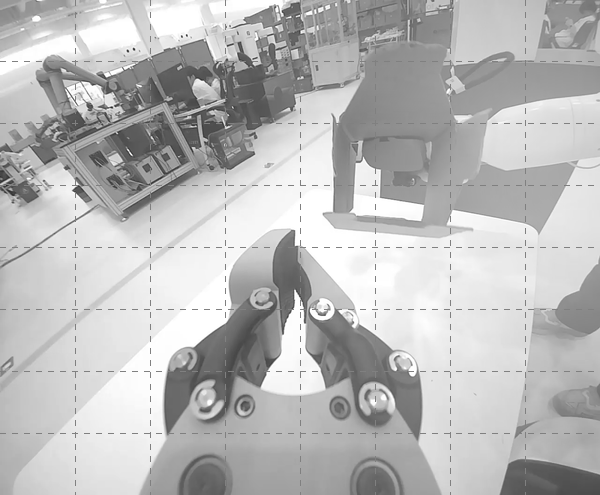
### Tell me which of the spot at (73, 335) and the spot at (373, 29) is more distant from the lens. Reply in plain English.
The spot at (373, 29) is deeper.

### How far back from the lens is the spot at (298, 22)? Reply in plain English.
Maybe 5.7 m.

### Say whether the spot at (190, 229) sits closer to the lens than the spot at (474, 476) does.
no

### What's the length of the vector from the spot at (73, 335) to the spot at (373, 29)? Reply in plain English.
The distance is about 8.0 m.

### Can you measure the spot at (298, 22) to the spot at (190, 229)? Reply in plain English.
Roughly 7.1 m in a straight line.

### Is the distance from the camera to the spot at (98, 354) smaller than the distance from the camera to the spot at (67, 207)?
yes

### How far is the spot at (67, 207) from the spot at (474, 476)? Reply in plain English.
Around 5.3 m, point to point.

